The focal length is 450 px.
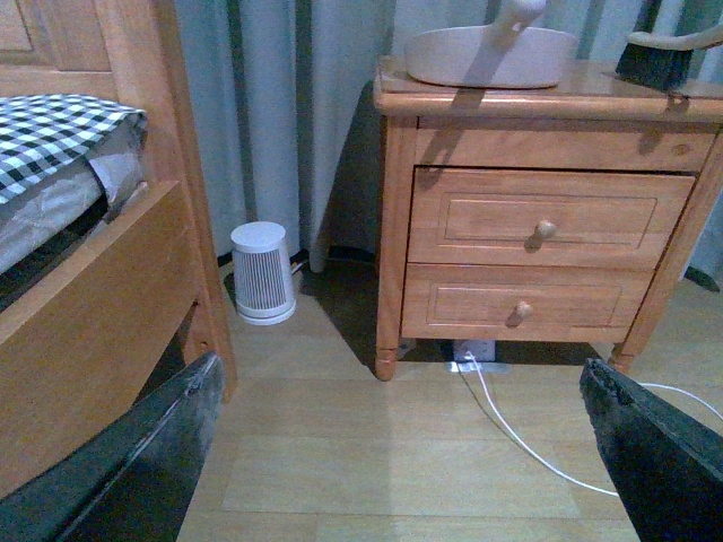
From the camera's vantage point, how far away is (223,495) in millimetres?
652

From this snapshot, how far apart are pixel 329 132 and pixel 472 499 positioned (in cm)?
74.5

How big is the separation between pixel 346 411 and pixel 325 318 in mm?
270

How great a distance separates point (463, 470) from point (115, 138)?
0.646 metres

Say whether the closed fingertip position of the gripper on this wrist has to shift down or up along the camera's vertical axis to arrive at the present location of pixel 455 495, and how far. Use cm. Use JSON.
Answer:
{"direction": "down", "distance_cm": 29.9}

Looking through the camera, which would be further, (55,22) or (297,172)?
(297,172)

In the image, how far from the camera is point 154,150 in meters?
0.538

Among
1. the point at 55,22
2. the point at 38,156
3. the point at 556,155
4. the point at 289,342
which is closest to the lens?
the point at 38,156

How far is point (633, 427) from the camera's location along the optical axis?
84 millimetres

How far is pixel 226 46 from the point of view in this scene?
89.2 centimetres

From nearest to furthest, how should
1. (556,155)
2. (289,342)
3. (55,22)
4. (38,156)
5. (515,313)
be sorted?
(38,156) < (55,22) < (556,155) < (515,313) < (289,342)

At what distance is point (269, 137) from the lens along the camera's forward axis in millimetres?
962

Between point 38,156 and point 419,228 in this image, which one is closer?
point 38,156

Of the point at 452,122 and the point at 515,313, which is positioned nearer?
the point at 452,122

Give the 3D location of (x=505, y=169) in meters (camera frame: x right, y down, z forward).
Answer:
(0.201, -0.149, 0.623)

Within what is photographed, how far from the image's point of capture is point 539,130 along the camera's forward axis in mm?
593

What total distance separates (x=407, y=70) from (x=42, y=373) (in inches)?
22.33

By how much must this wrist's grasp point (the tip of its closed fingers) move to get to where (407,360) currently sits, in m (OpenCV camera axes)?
(0.085, 0.146, 0.804)

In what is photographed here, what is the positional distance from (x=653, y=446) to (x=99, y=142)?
48.5 cm

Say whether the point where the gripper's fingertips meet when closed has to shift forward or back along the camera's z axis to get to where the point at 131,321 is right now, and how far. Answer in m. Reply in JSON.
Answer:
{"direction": "forward", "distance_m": 0.347}

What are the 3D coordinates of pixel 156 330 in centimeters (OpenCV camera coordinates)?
(-22.7, 5.9, 49.9)

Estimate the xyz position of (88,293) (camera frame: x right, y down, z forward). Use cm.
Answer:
(-23.2, 1.3, 38.1)

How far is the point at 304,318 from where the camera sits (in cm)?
101.4

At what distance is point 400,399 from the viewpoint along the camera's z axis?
2.678 feet

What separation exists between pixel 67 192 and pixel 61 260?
6.2cm

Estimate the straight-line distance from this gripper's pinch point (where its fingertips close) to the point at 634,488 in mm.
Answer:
49

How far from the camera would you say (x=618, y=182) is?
628 mm
